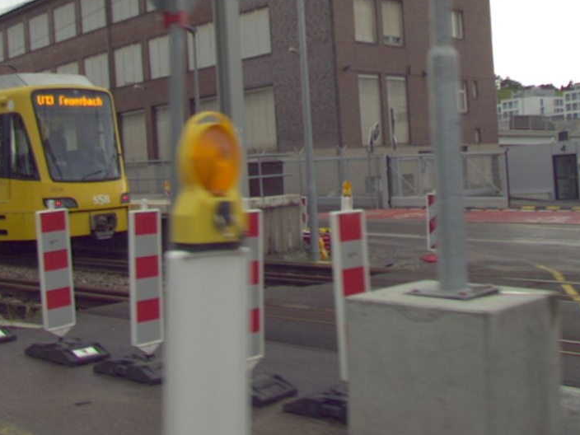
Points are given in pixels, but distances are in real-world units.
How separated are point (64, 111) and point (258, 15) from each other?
31.5m

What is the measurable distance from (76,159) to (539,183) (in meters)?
28.5

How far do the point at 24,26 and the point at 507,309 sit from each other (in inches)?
2496

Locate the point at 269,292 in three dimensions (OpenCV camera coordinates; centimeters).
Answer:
(-27, 94, 1073)

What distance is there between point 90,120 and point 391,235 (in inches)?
416

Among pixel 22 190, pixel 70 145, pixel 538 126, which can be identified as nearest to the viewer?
pixel 22 190

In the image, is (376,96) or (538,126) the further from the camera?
(538,126)

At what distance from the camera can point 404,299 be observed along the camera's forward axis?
32.1 ft

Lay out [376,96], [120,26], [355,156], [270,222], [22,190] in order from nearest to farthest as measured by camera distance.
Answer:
[270,222]
[22,190]
[355,156]
[376,96]
[120,26]

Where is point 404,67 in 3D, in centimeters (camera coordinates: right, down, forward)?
(657, -839, 4714)

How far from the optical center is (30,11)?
64.4 metres

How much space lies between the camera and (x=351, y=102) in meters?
43.6

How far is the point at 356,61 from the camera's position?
4410 cm

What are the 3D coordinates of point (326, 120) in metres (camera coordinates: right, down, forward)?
(1.94, -5.04, 43.60)

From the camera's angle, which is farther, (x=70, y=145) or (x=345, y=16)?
(x=345, y=16)

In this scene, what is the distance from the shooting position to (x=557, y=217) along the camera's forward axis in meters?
27.4

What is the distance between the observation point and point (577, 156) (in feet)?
126

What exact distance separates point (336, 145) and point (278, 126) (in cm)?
446

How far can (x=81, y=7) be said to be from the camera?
5945cm

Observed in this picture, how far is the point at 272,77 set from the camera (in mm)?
46006

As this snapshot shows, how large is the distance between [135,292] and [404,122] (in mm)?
36850

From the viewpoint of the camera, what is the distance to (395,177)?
35.5m

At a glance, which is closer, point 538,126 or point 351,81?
point 351,81
